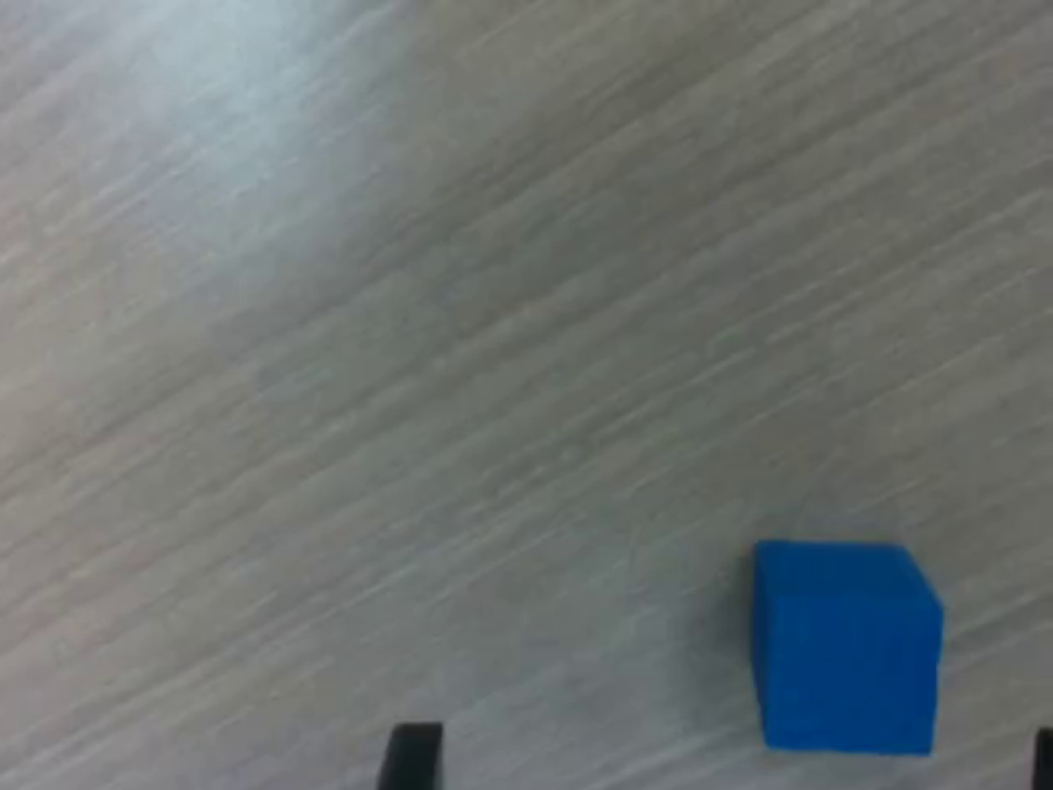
the blue cube span across:
3 centimetres
